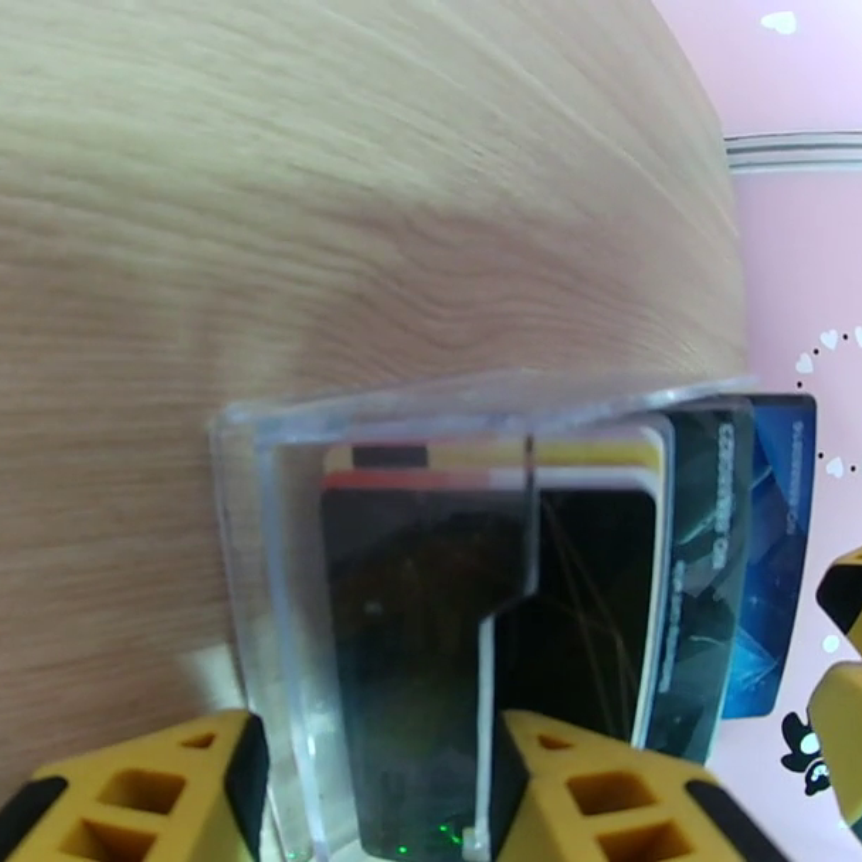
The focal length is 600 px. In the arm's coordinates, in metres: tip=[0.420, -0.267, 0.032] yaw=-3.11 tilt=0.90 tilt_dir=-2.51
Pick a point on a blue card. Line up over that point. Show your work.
Blue card: at (784, 417)
Going straight down, the gripper lands at: (347, 722)
Gap right in the picture ~ 0.078 m
Gap up in the picture ~ 0.055 m
Picture right, in the arm's axes = (cos(yaw), sin(yaw)) = (cos(-3.11), sin(-3.11)) = (-1.000, -0.032)
Picture up, in the arm's axes = (-sin(yaw), cos(yaw)) = (0.032, -1.000)
Move = gap right * picture right + gap up * picture up = 0.078 * (-1.000, -0.032) + 0.055 * (0.032, -1.000) = (-0.076, -0.057) m
Goal = tip + move = (0.420, -0.267) + (-0.076, -0.057) = (0.344, -0.324) m
Length of the move = sqrt((-0.076)**2 + (-0.057)**2) = 0.095 m
Already lined up (within 0.02 m)? 0.095 >= 0.02, so no
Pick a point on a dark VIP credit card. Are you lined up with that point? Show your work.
Dark VIP credit card: at (713, 428)
Going straight down, the gripper lands at: (347, 722)
Gap right in the picture ~ 0.041 m
Gap up in the picture ~ 0.052 m
Picture right, in the arm's axes = (cos(yaw), sin(yaw)) = (cos(-3.11), sin(-3.11)) = (-1.000, -0.032)
Picture up, in the arm's axes = (-sin(yaw), cos(yaw)) = (0.032, -1.000)
Move = gap right * picture right + gap up * picture up = 0.041 * (-1.000, -0.032) + 0.052 * (0.032, -1.000) = (-0.039, -0.053) m
Goal = tip + move = (0.420, -0.267) + (-0.039, -0.053) = (0.381, -0.320) m
Length of the move = sqrt((-0.039)**2 + (-0.053)**2) = 0.066 m
Lined up (within 0.02 m)? 0.066 >= 0.02, so no
